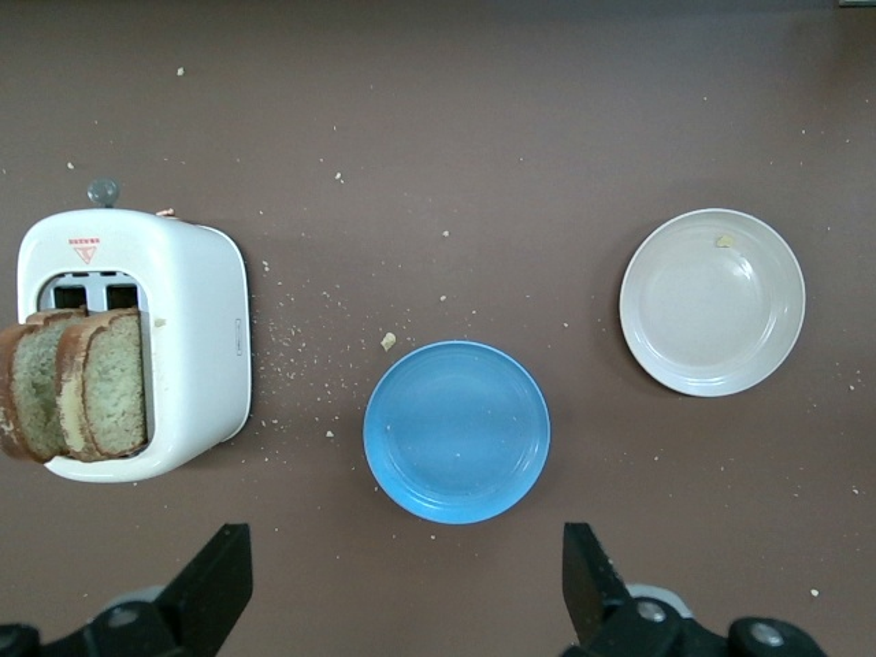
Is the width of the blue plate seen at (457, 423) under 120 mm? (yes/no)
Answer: no
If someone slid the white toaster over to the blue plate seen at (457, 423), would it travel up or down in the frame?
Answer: down
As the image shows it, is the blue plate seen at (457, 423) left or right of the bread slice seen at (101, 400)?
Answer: right
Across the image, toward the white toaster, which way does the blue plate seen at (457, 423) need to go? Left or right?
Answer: left
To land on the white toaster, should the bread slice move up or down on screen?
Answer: up
